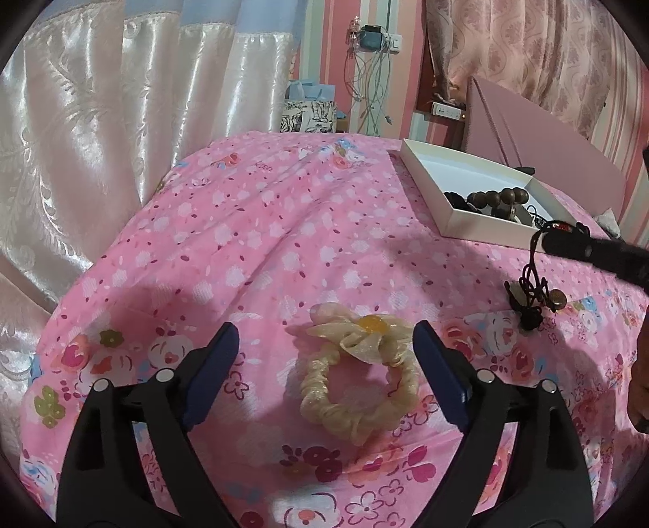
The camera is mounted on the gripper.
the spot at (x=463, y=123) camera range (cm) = 90.2
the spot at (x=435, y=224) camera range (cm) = 25.3
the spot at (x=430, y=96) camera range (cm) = 89.4
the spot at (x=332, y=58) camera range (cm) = 81.6
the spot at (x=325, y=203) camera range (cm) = 23.9
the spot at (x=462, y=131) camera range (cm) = 91.8
